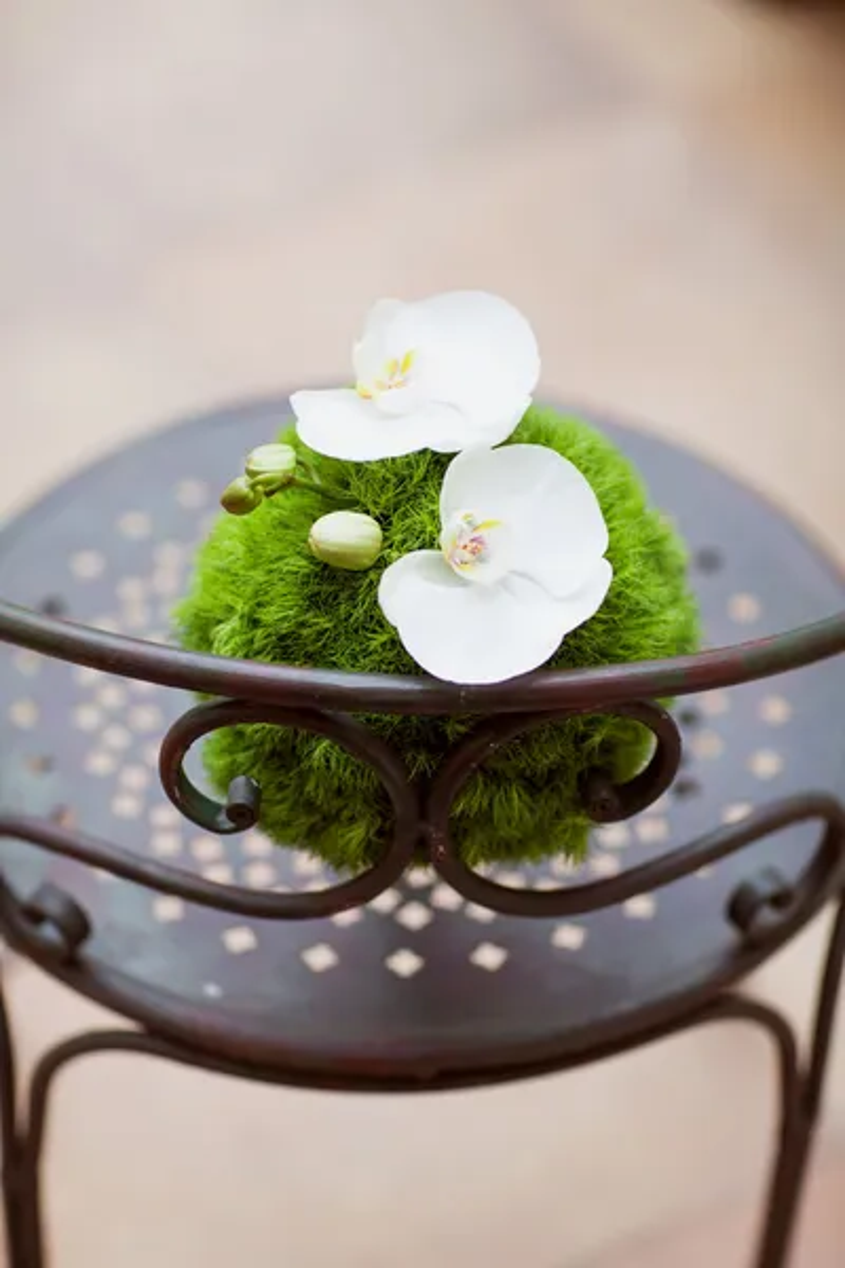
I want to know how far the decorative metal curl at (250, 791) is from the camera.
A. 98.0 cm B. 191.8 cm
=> A.
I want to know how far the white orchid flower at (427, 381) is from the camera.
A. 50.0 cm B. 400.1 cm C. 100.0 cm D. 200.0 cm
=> C.
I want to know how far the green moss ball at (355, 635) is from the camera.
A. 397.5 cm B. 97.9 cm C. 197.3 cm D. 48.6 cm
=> B.
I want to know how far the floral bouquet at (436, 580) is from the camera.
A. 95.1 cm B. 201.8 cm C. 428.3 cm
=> A.
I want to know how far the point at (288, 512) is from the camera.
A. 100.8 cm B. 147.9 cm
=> A.
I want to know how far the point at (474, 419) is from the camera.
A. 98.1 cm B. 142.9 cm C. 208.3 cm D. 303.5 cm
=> A.
